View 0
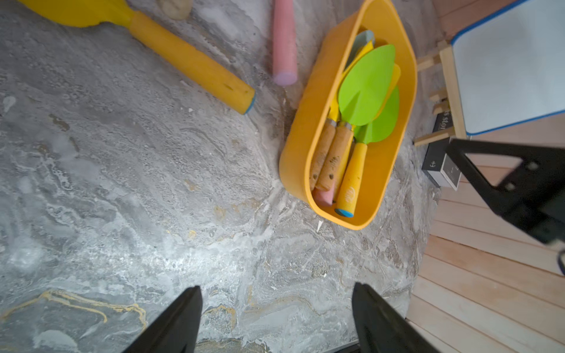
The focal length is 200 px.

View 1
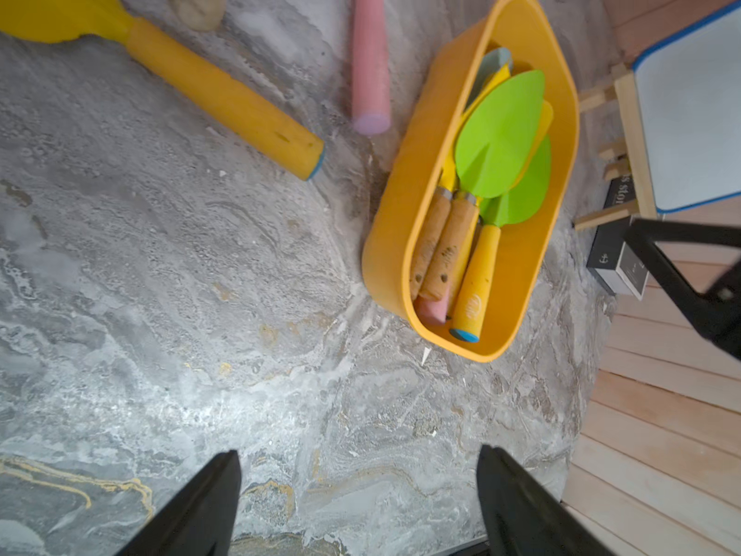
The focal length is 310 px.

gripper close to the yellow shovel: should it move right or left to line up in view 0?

left

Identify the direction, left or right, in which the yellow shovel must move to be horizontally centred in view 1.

right

